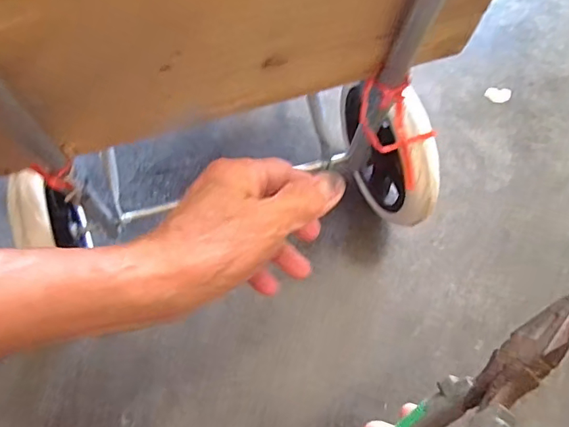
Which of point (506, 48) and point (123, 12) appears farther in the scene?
point (506, 48)

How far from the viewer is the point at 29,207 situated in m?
0.333

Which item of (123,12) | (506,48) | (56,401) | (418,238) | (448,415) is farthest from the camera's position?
(506,48)

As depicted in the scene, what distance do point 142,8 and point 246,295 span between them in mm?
311

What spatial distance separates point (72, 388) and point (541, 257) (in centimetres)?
46.7

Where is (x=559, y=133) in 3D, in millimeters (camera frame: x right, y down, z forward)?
(297, -87, 565)

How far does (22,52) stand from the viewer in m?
0.215

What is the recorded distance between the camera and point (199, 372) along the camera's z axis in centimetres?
44.1

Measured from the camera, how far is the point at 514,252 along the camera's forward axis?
51.1 centimetres

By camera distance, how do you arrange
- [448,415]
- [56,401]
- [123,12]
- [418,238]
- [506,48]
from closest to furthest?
[123,12], [448,415], [56,401], [418,238], [506,48]

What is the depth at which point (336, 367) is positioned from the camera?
45.0 centimetres

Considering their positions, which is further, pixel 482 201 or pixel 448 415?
pixel 482 201

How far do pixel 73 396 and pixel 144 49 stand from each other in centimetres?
33.0

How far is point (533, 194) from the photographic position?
53.4cm

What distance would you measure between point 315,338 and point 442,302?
0.130m

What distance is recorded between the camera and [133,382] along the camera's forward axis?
1.419 ft

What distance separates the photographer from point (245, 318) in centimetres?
46.1

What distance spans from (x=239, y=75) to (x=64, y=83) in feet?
0.331

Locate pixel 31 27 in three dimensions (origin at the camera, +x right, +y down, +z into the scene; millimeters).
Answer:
(-112, -82, 202)

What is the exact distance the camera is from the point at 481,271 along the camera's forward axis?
0.502m

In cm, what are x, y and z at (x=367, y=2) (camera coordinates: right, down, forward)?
(4.4, -11.6, 27.2)
